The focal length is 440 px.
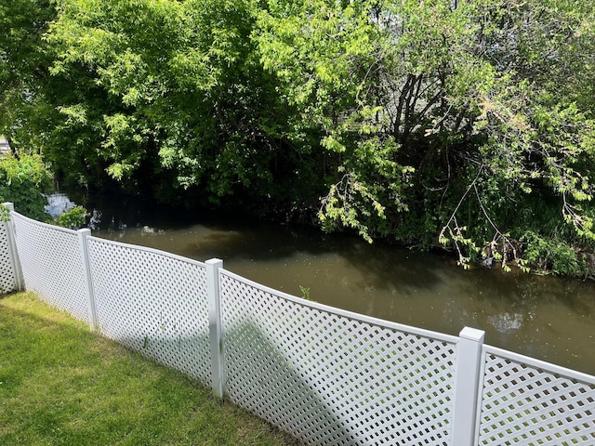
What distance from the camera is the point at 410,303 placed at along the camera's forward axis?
6.77m

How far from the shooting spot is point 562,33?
21.4 feet

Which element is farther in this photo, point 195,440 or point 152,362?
point 152,362

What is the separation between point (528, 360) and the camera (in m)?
1.87

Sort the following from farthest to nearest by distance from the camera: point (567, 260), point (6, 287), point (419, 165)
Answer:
point (419, 165)
point (567, 260)
point (6, 287)

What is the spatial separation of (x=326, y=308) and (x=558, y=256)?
6.47 m

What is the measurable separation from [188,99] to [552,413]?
841 cm

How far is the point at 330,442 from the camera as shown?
2730 millimetres

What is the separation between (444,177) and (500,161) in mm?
2056

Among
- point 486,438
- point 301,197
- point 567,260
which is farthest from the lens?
point 301,197

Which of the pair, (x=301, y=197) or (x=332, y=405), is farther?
(x=301, y=197)

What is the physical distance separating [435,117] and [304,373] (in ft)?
21.6

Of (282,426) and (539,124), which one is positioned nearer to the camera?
(282,426)

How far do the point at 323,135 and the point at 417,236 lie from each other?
2.79m

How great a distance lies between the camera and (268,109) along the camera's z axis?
9.20 meters

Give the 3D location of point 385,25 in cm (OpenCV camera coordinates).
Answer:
(135, -304, 676)

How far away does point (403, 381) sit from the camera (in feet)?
7.70

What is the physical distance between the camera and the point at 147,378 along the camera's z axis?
349 cm

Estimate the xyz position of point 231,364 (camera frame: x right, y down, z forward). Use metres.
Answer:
(-0.48, 1.03, 3.19)

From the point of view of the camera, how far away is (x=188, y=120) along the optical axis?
8961mm

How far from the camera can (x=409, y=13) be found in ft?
19.6

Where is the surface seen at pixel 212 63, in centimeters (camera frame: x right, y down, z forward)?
(-154, -288, 792)

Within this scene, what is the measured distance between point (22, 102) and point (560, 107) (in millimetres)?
12776
